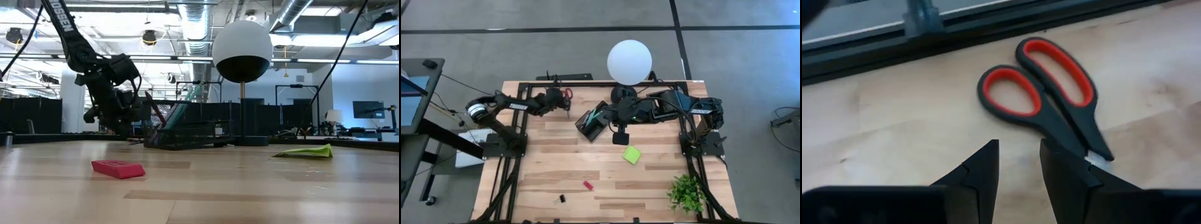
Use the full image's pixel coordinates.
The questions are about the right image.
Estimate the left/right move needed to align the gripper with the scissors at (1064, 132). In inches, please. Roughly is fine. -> right: 1 inch
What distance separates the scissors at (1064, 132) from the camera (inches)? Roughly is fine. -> ~5 inches
